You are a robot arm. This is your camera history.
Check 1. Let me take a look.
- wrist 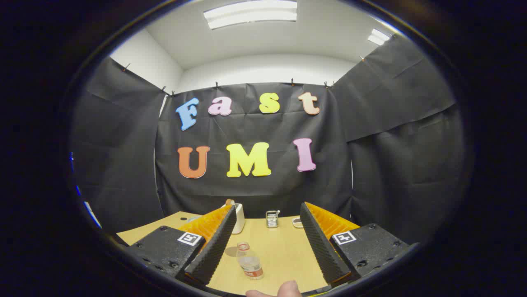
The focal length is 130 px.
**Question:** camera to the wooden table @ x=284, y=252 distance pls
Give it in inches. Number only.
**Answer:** 16.0

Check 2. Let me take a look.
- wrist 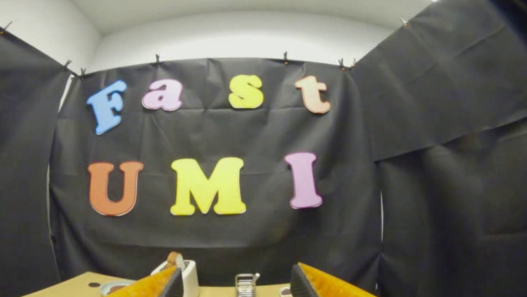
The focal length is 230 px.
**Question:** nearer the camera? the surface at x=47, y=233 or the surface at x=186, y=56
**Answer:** surface at x=47, y=233

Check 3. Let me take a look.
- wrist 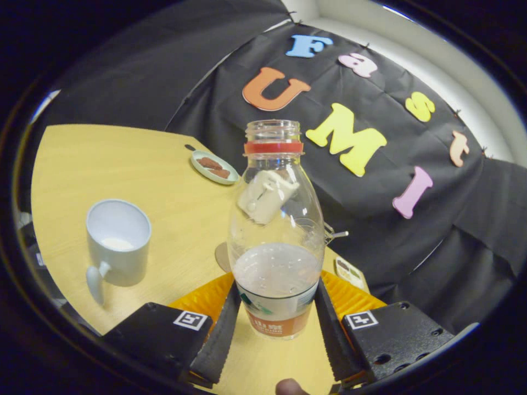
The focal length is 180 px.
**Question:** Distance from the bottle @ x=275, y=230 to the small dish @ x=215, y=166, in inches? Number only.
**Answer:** 24.9

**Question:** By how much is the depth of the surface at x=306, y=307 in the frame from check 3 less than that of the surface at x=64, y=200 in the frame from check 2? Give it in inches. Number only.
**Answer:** 29.8

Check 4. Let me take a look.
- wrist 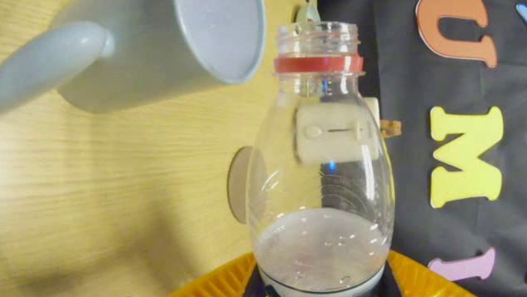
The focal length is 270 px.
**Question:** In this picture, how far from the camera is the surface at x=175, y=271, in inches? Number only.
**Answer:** 8.0

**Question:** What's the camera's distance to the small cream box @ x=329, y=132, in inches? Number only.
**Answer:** 3.5

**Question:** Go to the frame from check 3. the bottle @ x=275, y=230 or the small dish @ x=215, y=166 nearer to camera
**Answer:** bottle

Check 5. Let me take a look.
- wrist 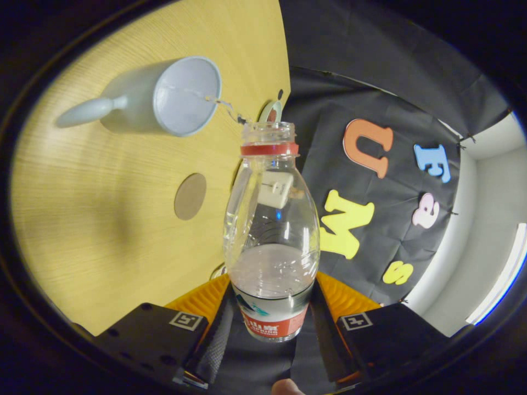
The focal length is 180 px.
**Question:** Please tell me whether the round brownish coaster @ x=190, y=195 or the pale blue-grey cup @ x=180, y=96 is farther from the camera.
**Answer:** round brownish coaster

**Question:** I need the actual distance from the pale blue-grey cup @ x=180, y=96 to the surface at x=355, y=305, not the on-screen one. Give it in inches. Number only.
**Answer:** 8.1

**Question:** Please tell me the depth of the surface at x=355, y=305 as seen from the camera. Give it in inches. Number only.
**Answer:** 3.0

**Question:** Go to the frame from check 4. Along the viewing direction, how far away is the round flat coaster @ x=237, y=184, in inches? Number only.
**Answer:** 12.3

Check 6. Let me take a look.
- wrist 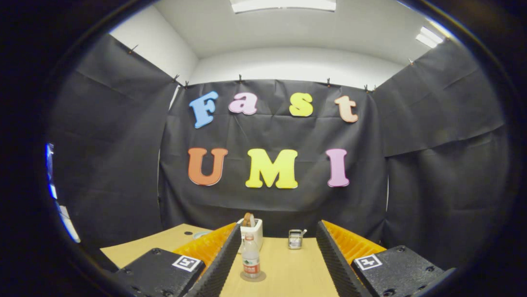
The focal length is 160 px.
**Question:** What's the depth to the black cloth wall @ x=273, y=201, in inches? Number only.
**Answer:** 36.9

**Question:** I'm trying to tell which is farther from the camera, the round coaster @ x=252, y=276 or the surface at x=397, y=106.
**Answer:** surface at x=397, y=106

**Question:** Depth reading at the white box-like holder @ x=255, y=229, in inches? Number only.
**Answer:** 23.6

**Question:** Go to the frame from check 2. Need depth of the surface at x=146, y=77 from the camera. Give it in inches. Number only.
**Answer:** 48.4

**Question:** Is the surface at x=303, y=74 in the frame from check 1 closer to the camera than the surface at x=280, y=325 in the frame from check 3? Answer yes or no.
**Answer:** No

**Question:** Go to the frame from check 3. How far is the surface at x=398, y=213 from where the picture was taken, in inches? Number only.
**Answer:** 26.6

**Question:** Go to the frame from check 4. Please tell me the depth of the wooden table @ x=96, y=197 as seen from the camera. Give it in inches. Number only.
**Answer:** 5.7

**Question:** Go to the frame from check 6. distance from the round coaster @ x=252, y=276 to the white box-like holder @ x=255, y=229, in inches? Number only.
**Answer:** 10.0

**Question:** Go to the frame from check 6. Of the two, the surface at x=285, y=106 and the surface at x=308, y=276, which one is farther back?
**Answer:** surface at x=285, y=106

